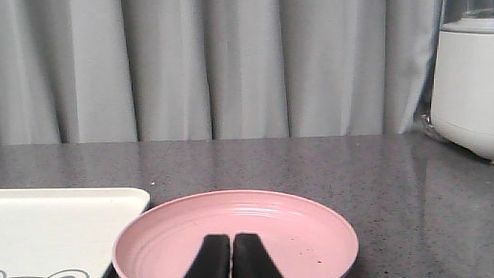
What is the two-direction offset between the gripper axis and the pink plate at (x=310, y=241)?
2.9 in to the right, then 6.2 in down
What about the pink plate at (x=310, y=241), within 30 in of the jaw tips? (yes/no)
Yes
